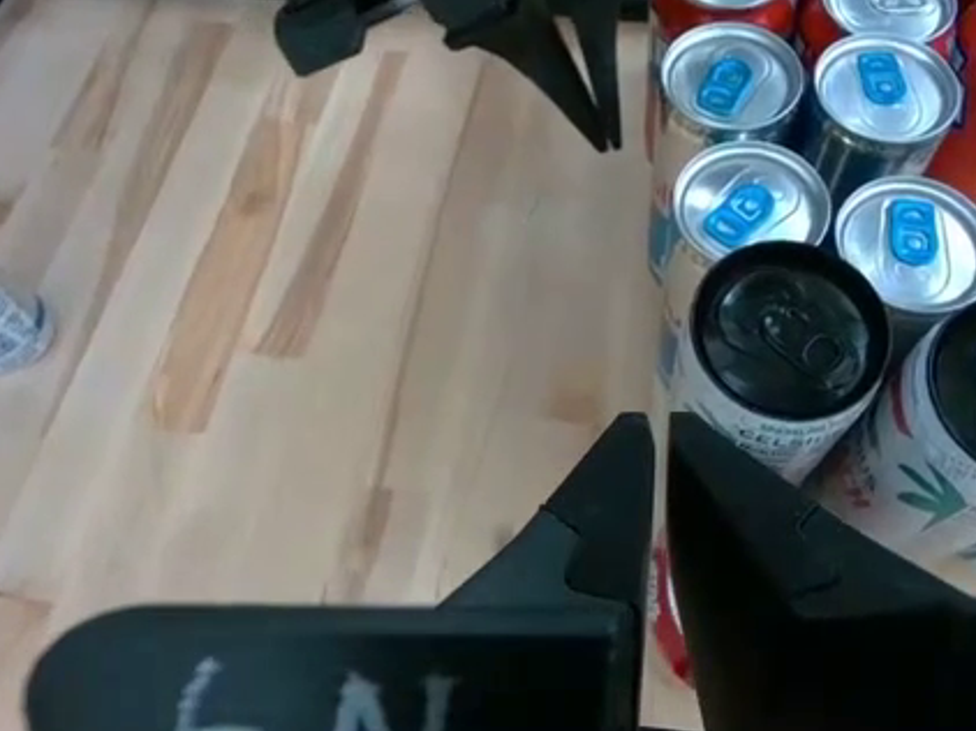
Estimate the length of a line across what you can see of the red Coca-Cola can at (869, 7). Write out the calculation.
True size: about 6.1 cm
Endpoints: (804, 11), (957, 3)
Apparent size = sqrt((957 - 804)^2 + (11 - 3)^2) = 153 px
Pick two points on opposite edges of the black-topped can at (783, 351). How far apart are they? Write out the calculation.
True size: about 5.4 cm
Endpoints: (697, 297), (867, 404)
Apparent size = sqrt((867 - 697)^2 + (404 - 297)^2) = 201 px
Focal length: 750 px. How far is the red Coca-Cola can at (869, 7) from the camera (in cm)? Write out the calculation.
Depth = focal length * true size / apparent size = 750 * 6.1 / 153 = 29.9 cm
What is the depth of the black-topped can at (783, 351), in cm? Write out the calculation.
Depth = focal length * true size / apparent size = 750 * 5.4 / 201 = 20.1 cm
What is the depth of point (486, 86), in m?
0.516
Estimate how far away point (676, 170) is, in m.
0.298
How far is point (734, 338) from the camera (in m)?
0.207
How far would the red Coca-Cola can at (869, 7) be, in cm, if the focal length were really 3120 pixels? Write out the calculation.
Depth = focal length * true size / apparent size = 3120 * 6.1 / 153 = 124.4 cm
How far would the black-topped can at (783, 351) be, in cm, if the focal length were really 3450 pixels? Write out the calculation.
Depth = focal length * true size / apparent size = 3450 * 5.4 / 201 = 92.7 cm
